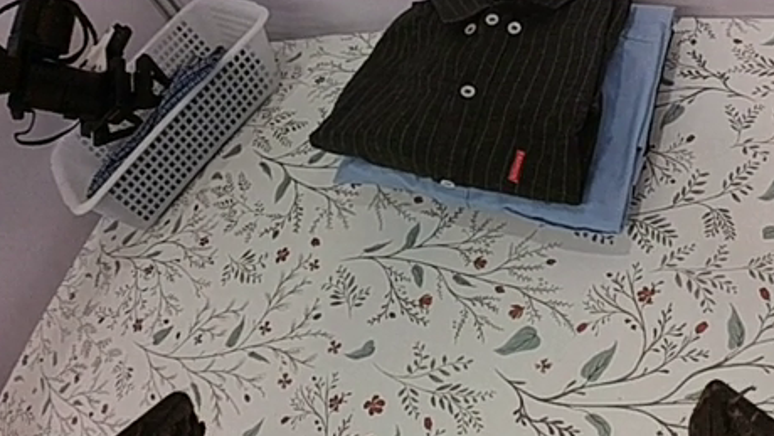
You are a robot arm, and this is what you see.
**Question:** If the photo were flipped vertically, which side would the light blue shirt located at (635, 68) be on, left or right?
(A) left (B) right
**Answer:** (B)

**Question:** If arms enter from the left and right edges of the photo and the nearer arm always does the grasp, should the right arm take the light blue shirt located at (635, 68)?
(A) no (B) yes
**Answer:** (B)

